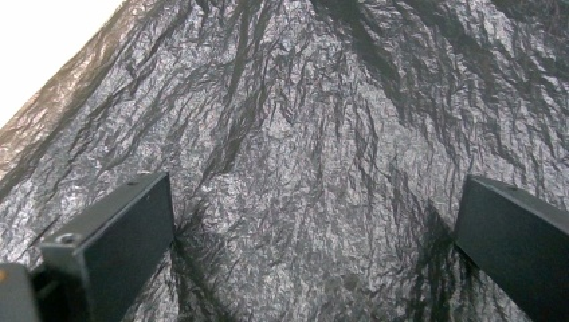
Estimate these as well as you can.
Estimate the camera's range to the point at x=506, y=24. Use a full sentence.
Seen from the camera, the point at x=506, y=24 lies at a depth of 140 mm.
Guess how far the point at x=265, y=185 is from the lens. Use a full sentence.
Judging by eye, the point at x=265, y=185 is 104 mm from the camera.
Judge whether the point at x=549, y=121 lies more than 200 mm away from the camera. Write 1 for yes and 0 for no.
0
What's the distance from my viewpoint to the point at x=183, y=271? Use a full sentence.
The picture puts the point at x=183, y=271 at a depth of 91 mm.
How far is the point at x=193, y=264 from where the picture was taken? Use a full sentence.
Measured from the camera, the point at x=193, y=264 is 92 mm away.
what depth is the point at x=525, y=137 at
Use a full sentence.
The camera sees the point at x=525, y=137 at a depth of 112 mm.
